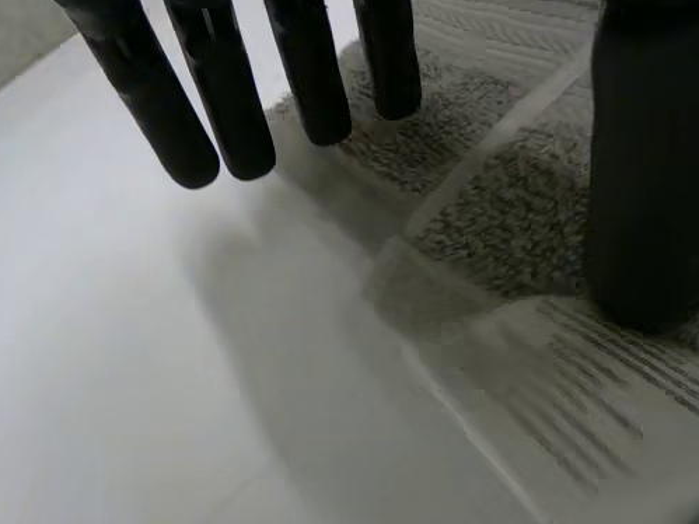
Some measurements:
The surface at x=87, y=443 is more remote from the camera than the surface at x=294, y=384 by 2.2 cm.
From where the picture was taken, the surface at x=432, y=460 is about 11.4 cm away.
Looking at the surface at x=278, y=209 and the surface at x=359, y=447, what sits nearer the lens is the surface at x=359, y=447.
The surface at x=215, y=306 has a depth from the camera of 17.2 cm.
